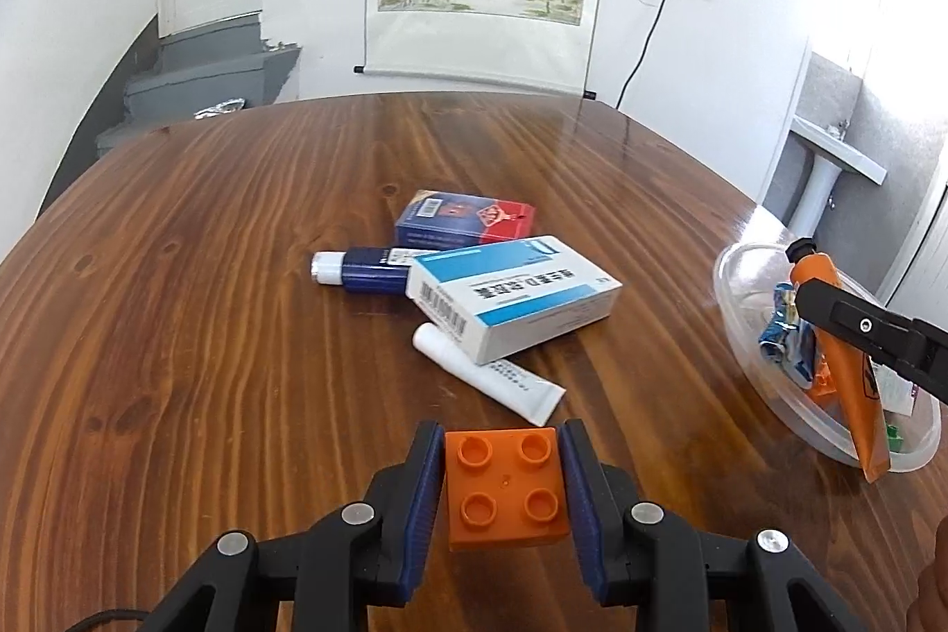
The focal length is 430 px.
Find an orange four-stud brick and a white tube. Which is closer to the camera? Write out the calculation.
Orange four-stud brick: at (505, 494), depth ≈ 10.1 cm
White tube: at (489, 372), depth ≈ 19.8 cm
Compare the depths: 10.1 < 19.8
Answer: orange four-stud brick
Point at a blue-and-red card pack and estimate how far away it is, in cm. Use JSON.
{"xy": [466, 216], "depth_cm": 29.6}
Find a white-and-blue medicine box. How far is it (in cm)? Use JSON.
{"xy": [512, 292], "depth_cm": 20.8}
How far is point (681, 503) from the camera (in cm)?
17.0
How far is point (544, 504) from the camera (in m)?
0.100
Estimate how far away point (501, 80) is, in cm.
115.2
